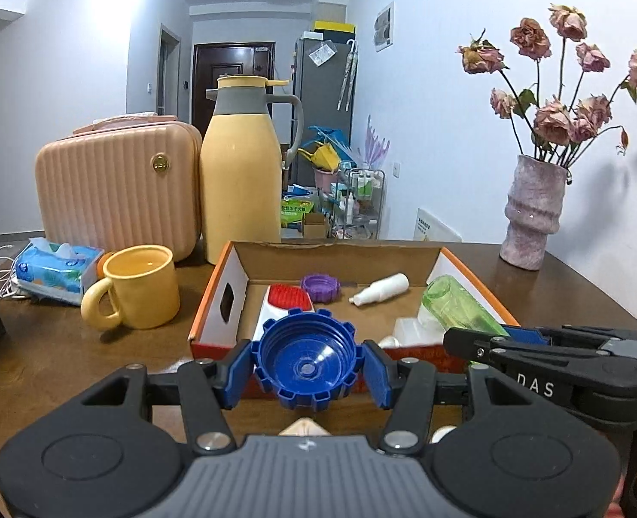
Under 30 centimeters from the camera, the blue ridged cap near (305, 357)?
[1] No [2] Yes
[2] Yes

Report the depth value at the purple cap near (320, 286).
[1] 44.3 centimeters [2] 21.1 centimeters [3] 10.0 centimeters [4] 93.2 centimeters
[1] 44.3 centimeters

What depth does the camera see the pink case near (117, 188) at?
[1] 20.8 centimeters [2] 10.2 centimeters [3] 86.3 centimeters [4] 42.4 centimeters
[4] 42.4 centimeters

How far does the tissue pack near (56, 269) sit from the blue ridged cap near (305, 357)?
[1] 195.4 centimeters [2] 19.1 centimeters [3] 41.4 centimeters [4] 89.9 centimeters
[3] 41.4 centimeters

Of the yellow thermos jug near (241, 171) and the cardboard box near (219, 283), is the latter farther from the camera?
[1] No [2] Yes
[1] No

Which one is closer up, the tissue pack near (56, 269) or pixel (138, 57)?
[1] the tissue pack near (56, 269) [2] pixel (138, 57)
[1] the tissue pack near (56, 269)

